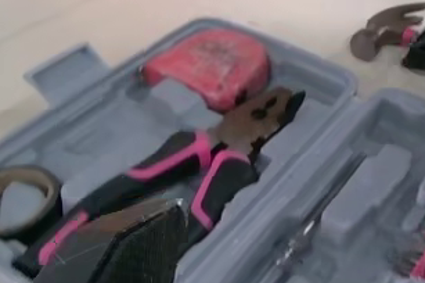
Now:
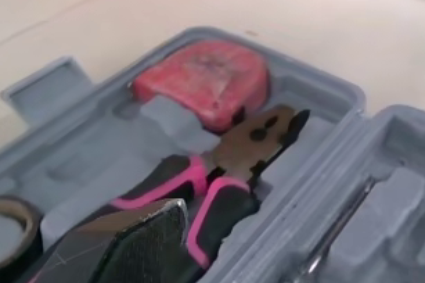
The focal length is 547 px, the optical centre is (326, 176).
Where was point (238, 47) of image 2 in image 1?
[241, 36]
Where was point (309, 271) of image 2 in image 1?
[303, 233]
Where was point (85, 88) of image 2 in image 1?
[100, 71]
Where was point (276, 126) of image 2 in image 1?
[275, 107]
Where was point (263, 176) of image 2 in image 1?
[263, 151]
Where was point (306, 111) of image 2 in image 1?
[302, 93]
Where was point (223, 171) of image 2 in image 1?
[226, 145]
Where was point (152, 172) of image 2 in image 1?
[161, 146]
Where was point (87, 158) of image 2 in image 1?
[102, 134]
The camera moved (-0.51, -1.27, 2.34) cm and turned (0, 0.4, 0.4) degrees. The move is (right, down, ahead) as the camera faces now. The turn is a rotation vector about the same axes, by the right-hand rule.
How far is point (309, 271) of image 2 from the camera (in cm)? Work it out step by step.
In image 1: (303, 233)
Lens distortion: small
Without the rotation = (303, 233) rotated by (0, -0.4, -0.4) degrees = (300, 233)
Parallax in y = 233 − 271 = -38 px
Pixels from centre = 233 − 176 = 57 px
Depth = (focal length × move down − pixels from centre × move ahead) / parallax = (547 × (-1.27) − 57 × 2.34) / (-38) = (-694.69 − 133.38) / (-38) = -828.07 / (-38) = 21.8 cm
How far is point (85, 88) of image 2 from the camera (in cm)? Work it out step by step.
In image 1: (100, 71)
Lens distortion: small
Without the rotation = (100, 71) rotated by (0, -0.4, -0.4) degrees = (95, 72)
Parallax in y = 72 − 88 = -16 px
Pixels from centre = 72 − 176 = -104 px
Depth = (focal length × move down − pixels from centre × move ahead) / parallax = (547 × (-1.27) − (-104) × 2.34) / (-16) = (-694.69 − (-243.36)) / (-16) = -451.33 / (-16) = 28.2 cm
